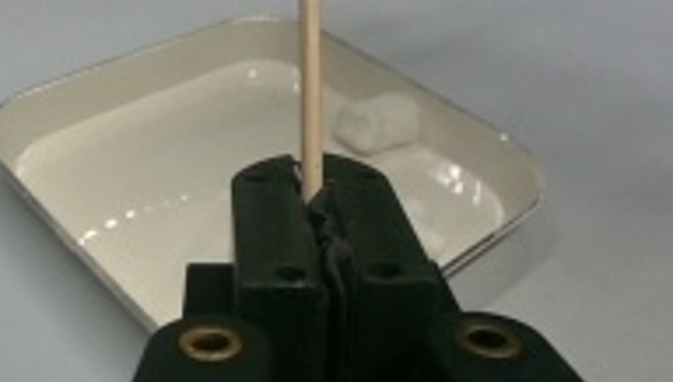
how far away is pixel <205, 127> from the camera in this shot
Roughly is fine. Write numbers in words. Twenty-nine centimetres
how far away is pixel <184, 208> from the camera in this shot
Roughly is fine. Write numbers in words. Twenty-five centimetres
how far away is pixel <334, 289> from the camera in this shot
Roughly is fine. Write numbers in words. Eight centimetres
